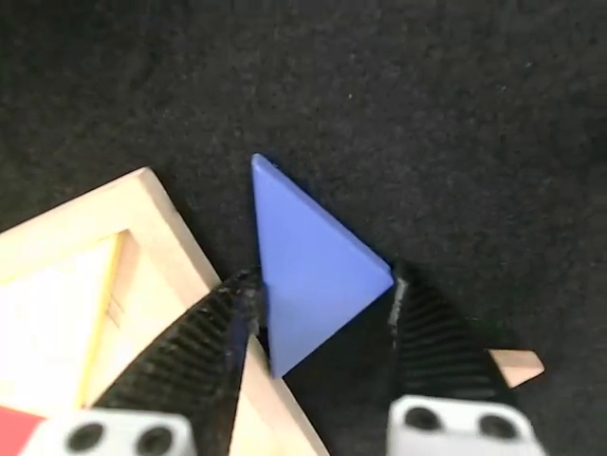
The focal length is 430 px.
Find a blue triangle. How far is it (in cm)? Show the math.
Pixel: (323, 275)
Edges: (262, 266), (376, 255)
Apparent span = √((376 − 262)² + (266 − 255)²) = 115 px
Real span ≈ 3.1 cm
Distance from the camera = focal length × real span / apparent span = 430 × 3.1 / 115 = 11.6 cm
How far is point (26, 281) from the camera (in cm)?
11.4
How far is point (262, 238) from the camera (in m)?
0.11
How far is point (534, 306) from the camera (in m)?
0.13
